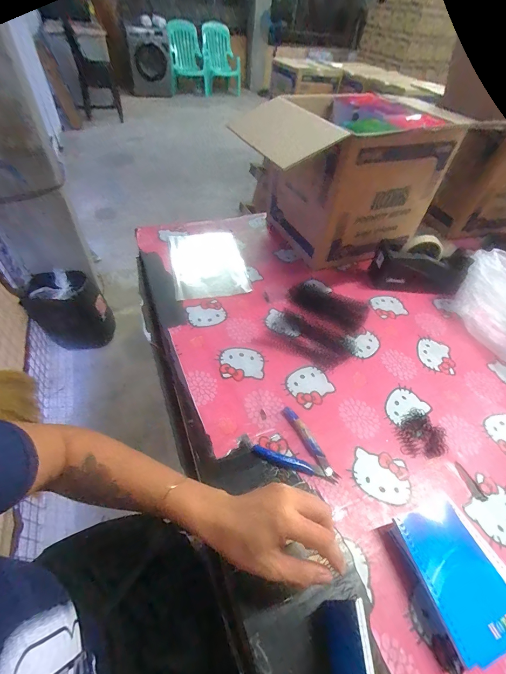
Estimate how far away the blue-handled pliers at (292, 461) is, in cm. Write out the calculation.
Edge pixels: (253, 445), (337, 480)
Real size across the line of sight ~ 13.6 cm
Size in pixels = sqrt((337 - 253)**2 + (480 - 445)**2) = 91 px
Focal length ~ 300 px
Distance = focal length * real size / size in pixels = 300 * 13.6 / 91 = 44.8 cm
